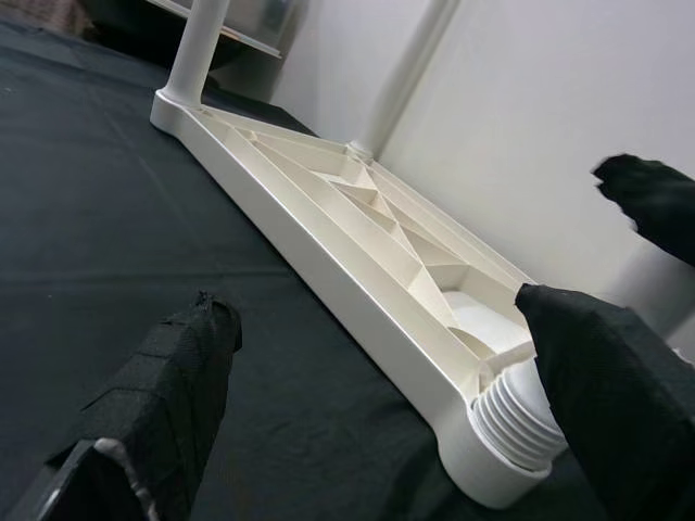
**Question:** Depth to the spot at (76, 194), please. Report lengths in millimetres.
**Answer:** Approx. 336 mm

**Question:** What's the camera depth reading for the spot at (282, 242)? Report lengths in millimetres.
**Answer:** Approx. 414 mm

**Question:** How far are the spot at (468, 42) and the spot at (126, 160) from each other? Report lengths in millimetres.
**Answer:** Approx. 574 mm

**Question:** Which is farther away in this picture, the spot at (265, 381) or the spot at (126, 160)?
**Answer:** The spot at (126, 160)

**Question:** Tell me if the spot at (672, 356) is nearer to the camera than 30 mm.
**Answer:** No

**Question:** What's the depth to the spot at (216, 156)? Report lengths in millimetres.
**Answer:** Approx. 483 mm

